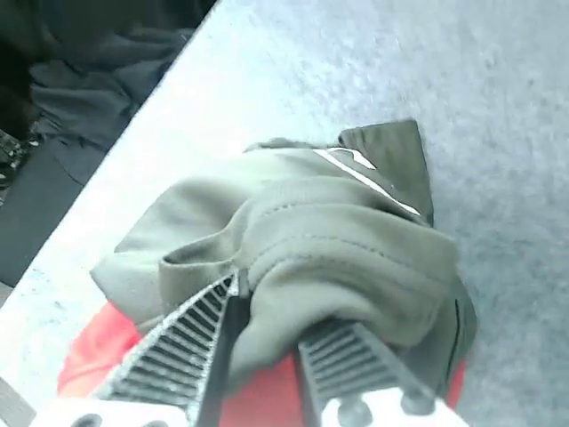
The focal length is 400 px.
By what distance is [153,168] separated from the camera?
0.406m

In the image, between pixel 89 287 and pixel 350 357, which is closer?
pixel 350 357

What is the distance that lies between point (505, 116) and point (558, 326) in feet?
0.557

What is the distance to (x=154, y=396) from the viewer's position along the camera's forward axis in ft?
0.266

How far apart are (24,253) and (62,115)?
0.974 ft

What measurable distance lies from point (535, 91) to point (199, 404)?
0.374 meters

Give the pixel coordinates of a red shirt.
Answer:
(99,348)

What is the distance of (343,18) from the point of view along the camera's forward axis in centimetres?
40.6

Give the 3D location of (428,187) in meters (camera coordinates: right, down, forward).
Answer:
(0.120, -0.022, 0.331)

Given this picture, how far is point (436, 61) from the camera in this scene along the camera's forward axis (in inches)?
14.47

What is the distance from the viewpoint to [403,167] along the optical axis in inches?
13.13

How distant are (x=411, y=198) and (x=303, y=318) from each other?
0.245m

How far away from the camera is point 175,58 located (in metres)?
0.628

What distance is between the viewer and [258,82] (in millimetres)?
408

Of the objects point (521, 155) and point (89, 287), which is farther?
point (89, 287)

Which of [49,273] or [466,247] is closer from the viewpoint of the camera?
[466,247]

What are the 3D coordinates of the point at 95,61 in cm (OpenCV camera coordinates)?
(-33.0, -26.8, 71.0)

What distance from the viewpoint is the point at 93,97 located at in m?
0.778

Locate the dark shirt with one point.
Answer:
(338, 258)
